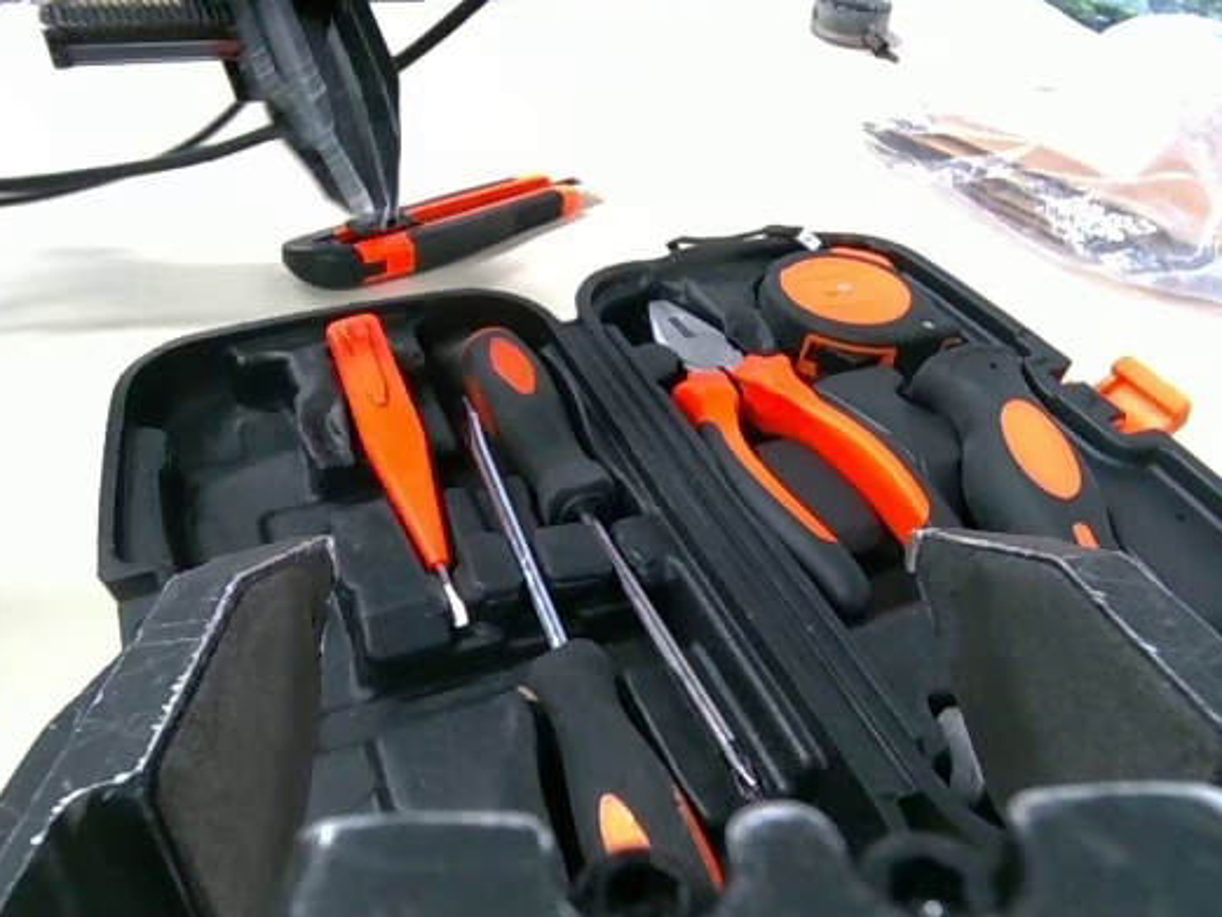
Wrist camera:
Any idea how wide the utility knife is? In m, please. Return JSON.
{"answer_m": 0.028}
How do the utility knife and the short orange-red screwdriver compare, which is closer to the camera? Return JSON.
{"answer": "short orange-red screwdriver"}
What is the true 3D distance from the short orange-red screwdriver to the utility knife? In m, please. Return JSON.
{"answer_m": 0.163}
